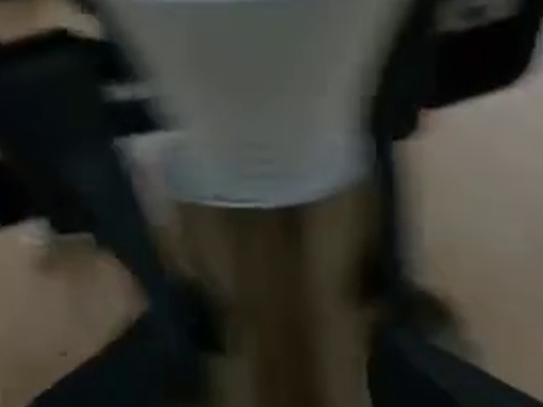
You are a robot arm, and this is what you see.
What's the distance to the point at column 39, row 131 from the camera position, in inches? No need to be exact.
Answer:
~6 inches
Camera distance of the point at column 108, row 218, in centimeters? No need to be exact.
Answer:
~14 centimeters
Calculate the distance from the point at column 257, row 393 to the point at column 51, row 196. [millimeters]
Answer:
~67 millimeters
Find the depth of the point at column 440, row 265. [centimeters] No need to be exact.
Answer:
~22 centimeters
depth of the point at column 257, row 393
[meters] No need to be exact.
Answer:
~0.14 meters
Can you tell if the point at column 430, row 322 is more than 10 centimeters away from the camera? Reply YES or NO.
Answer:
YES
